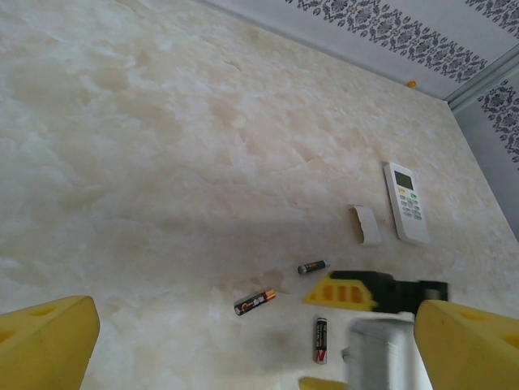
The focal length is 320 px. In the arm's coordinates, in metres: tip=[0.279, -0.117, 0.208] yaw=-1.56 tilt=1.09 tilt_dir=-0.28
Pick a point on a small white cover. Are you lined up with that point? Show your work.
Small white cover: pixel (365, 225)
Going straight down, the gripper lands at: (131, 363)
Offset right in the picture ≈ 0.264 m
Offset up in the picture ≈ 0.175 m
Picture right, in the arm's axes = (cos(yaw), sin(yaw)) = (cos(-1.56), sin(-1.56)) = (0.011, -1.000)
Picture up, in the arm's axes = (-sin(yaw), cos(yaw)) = (1.000, 0.011)
Move = offset right × picture right + offset up × picture up = 0.264 × (0.011, -1.000) + 0.175 × (1.000, 0.011) = (0.178, -0.262) m
Goal = tip + move = (0.279, -0.117) + (0.178, -0.262) = (0.457, -0.379) m
Length of the move = √(0.178² + (-0.262)²) = 0.317 m
Lined up (within 0.02 m)? 0.317 ≥ 0.02, so no
